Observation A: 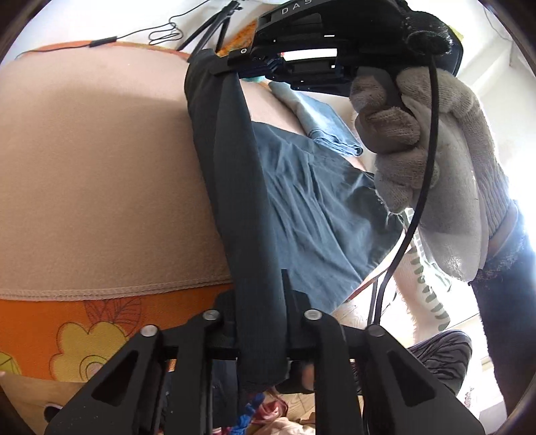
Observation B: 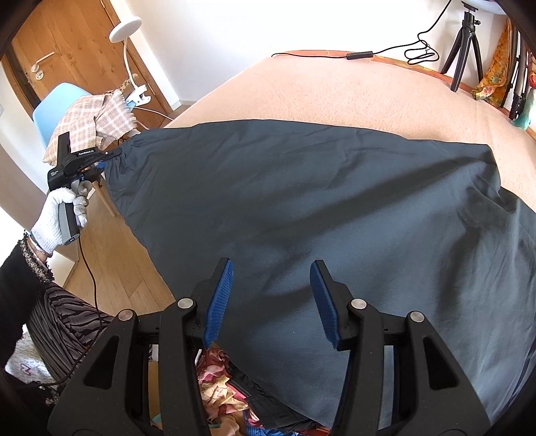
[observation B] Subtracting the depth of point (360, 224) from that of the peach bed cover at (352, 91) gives 132 millimeters.
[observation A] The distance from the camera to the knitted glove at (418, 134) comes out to 72 millimeters.
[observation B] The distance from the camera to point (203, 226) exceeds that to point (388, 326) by 133 millimeters.
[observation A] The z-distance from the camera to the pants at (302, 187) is 253 millimeters.
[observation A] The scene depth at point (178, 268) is 129 millimeters.
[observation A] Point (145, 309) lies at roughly 104 millimeters from the camera.
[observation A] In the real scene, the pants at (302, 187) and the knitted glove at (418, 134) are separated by 182 millimeters, point to point.
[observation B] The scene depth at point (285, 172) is 207 millimeters.
